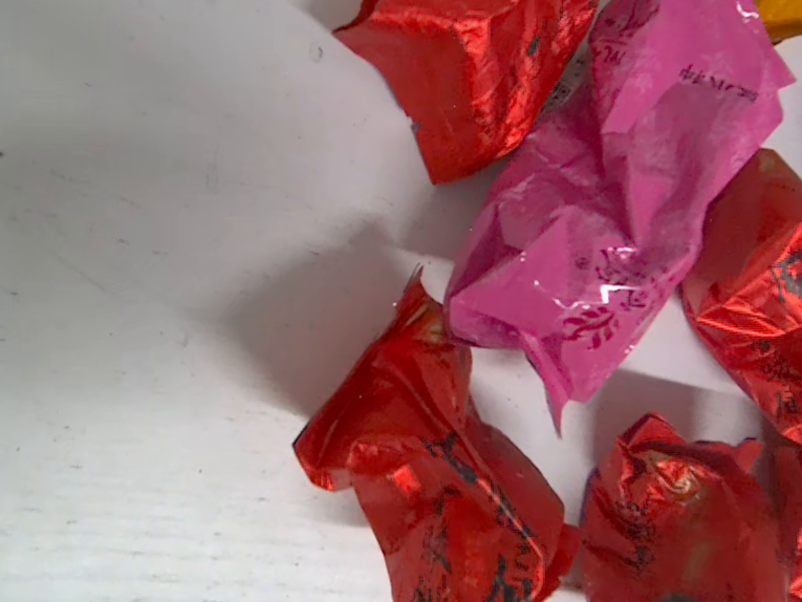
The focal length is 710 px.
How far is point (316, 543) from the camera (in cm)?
18.7
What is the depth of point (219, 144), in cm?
17.5
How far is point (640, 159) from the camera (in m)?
0.176
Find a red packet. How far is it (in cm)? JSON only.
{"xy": [465, 515], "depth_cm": 16.0}
